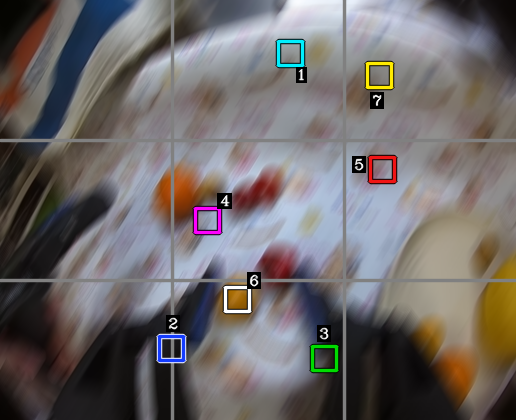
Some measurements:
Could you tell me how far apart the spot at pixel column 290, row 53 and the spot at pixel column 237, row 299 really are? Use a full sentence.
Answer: The direct distance between the spot at pixel column 290, row 53 and the spot at pixel column 237, row 299 works out to 16.9 cm.
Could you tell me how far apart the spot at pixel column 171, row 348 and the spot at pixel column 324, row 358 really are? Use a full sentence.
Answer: The actual distance between the spot at pixel column 171, row 348 and the spot at pixel column 324, row 358 is close to 10.0 cm.
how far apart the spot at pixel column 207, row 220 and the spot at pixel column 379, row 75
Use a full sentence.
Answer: The direct distance between the spot at pixel column 207, row 220 and the spot at pixel column 379, row 75 works out to 19.5 cm.
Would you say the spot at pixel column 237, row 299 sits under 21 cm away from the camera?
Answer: yes
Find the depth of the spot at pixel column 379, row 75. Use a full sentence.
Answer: The spot at pixel column 379, row 75 sits 9.4 cm from the camera.
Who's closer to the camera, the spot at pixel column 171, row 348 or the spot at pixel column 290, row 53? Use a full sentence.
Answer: When the spot at pixel column 171, row 348 and the spot at pixel column 290, row 53 are compared by distance to the camera, the closer is the spot at pixel column 171, row 348.
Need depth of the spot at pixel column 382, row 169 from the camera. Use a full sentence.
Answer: In this image, the depth of the spot at pixel column 382, row 169 is roughly 15.7 cm.
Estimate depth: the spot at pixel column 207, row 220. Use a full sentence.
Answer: Looking through the camera, the spot at pixel column 207, row 220 is about 18.6 cm away.
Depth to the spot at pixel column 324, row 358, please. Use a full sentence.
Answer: From the lens, the spot at pixel column 324, row 358 is about 10.1 cm away.
